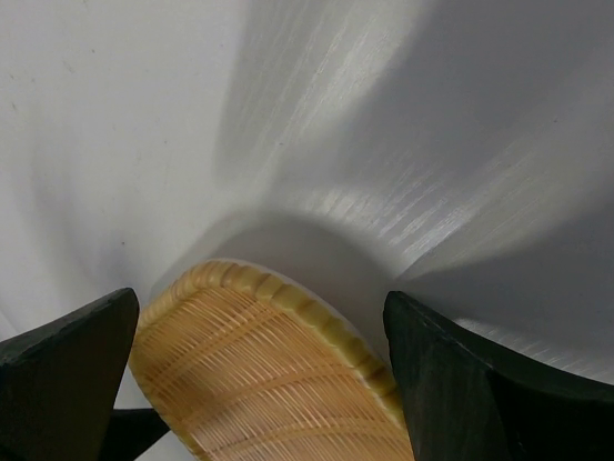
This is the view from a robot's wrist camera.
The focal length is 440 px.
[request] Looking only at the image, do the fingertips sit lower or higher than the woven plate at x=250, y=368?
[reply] higher
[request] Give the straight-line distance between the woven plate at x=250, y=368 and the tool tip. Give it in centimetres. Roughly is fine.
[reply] 7 centimeters
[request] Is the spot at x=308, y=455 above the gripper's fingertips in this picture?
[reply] no
